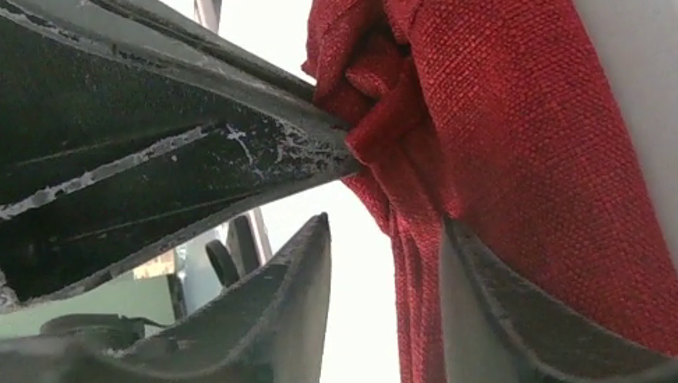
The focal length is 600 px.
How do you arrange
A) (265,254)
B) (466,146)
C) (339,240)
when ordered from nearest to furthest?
(466,146) → (339,240) → (265,254)

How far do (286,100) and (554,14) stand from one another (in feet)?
0.190

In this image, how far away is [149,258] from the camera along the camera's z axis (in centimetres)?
13.6

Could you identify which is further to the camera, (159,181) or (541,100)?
(159,181)

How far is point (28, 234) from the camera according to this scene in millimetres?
129

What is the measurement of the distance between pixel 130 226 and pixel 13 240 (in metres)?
0.022

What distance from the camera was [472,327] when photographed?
87 millimetres

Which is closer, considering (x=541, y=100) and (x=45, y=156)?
(x=541, y=100)

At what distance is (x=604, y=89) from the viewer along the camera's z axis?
10.2 centimetres

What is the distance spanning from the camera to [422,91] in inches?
4.80

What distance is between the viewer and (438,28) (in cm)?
11.2

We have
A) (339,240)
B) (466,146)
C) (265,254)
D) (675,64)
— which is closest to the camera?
(675,64)

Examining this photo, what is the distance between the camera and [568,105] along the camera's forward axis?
0.102 meters

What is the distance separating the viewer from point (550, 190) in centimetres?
10.4

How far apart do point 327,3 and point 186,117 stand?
0.134 ft

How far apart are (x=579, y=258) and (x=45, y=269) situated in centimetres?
10.6

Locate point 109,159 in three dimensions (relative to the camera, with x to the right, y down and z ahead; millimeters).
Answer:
(-46, -7, 126)

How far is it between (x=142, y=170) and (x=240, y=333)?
0.201 feet

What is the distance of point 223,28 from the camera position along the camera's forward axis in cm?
42.8

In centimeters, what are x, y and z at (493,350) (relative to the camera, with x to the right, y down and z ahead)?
(1.9, 1.9, 7.4)

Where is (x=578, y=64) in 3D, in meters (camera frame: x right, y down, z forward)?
(0.043, -0.023, 0.102)

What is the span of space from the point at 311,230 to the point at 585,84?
0.063 meters

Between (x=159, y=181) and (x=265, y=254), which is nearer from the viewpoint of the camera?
(x=159, y=181)
